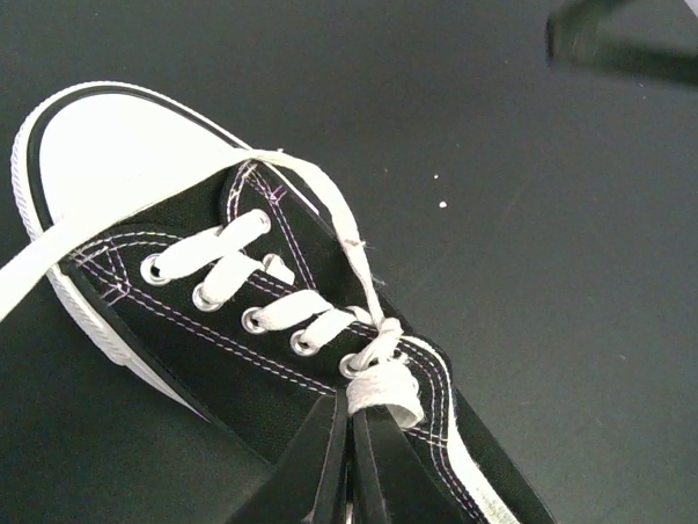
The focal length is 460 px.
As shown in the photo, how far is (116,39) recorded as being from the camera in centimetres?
20.4

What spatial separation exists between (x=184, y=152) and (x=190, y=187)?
0.046 feet

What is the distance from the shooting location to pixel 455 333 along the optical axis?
0.218m

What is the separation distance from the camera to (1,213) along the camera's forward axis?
159 millimetres

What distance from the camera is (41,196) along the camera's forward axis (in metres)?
0.136

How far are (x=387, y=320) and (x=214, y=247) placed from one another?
0.192 ft

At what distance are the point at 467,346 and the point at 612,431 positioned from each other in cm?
9.4

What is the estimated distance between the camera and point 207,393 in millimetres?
137

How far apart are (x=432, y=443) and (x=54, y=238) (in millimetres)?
132

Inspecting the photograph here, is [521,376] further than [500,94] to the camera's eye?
No

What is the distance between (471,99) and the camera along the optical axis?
0.291 m

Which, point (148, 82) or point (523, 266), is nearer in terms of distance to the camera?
point (148, 82)

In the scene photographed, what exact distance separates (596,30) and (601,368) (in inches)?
7.01

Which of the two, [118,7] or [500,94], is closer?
[118,7]

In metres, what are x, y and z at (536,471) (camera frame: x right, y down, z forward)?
(0.086, 0.095, 0.206)

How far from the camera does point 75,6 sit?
20.2cm

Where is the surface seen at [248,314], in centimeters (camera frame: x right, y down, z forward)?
(-3.1, 1.6, 14.0)

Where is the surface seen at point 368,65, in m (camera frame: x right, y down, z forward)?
(0.011, -0.114, 0.265)

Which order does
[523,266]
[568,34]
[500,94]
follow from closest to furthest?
1. [568,34]
2. [523,266]
3. [500,94]

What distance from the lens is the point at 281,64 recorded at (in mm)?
238

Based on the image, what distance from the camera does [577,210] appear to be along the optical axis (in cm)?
29.1

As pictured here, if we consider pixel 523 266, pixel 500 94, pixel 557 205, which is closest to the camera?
pixel 523 266

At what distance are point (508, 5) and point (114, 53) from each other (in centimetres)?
29.8
